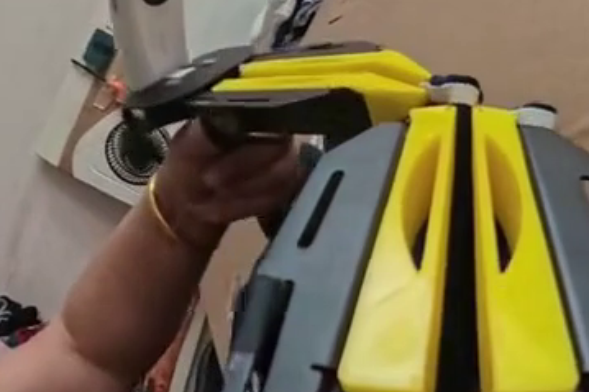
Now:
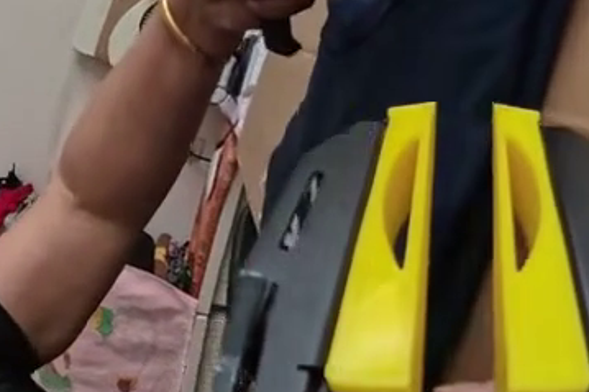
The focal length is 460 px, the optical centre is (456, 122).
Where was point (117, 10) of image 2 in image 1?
[84, 122]
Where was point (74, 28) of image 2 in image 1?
[38, 135]
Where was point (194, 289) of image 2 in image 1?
out of view
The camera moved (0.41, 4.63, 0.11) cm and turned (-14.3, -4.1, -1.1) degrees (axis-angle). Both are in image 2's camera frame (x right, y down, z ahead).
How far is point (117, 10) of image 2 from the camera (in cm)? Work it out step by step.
In image 1: (84, 122)
Lens distortion: too large to triangulate
Estimated depth ≈ 168.8 cm
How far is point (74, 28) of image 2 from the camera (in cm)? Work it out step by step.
In image 1: (38, 135)
Lens distortion: too large to triangulate
Estimated depth ≈ 166.8 cm
